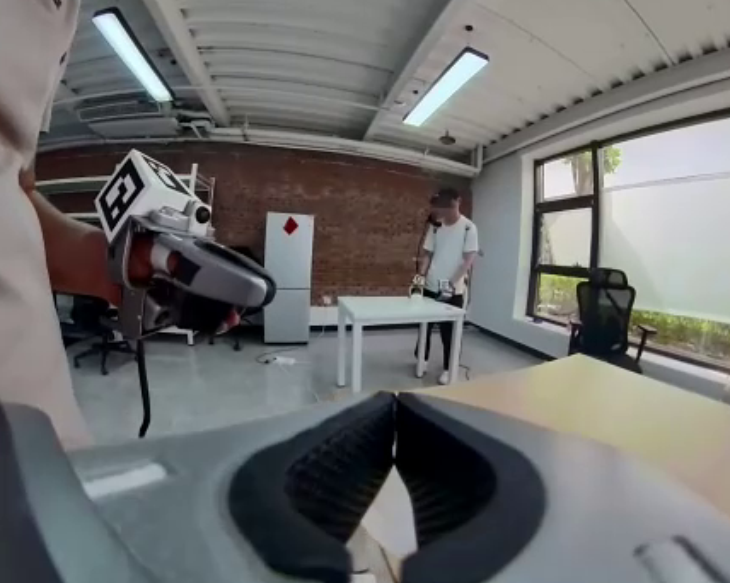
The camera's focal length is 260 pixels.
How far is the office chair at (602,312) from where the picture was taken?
1.71 m
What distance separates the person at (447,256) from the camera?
2.06 m
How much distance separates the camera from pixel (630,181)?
1.75 m
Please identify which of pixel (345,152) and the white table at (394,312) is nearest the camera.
The white table at (394,312)
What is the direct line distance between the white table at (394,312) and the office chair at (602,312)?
1.87 m
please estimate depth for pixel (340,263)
3.77 m
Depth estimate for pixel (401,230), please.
3.91 m
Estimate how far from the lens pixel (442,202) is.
1.89 m
